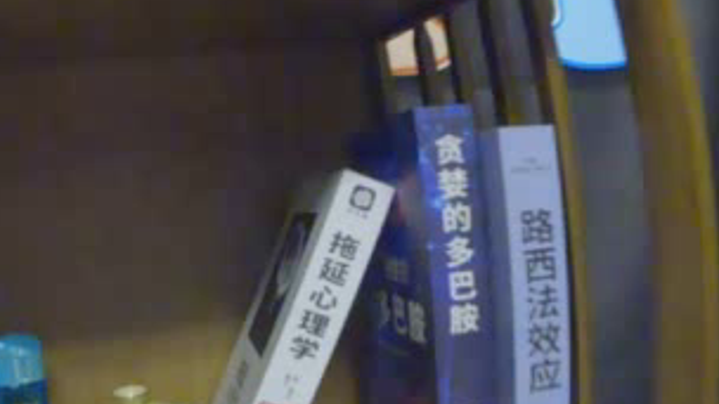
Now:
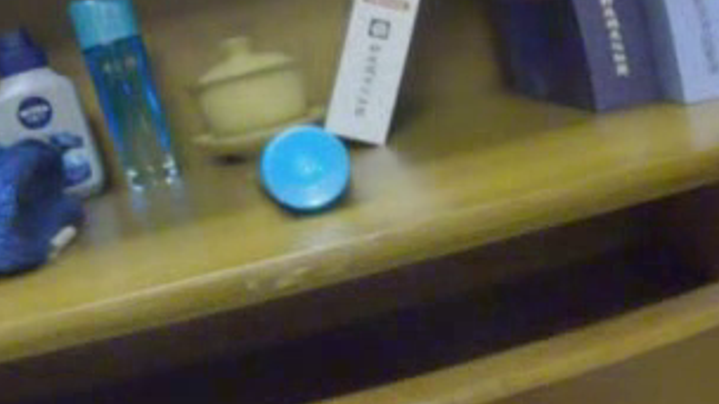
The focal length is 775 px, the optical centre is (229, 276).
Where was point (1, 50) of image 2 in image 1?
out of view
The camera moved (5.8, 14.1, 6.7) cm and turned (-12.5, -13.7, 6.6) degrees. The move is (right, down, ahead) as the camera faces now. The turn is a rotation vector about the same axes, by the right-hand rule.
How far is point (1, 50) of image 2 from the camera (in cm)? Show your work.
Match in image 1: out of view, so can't triangulate
Depth by eye ≈ 47.7 cm
